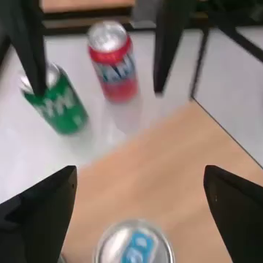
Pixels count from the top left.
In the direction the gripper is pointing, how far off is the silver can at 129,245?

2.9 cm

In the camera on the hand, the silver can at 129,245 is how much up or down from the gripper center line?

down by 7.1 cm

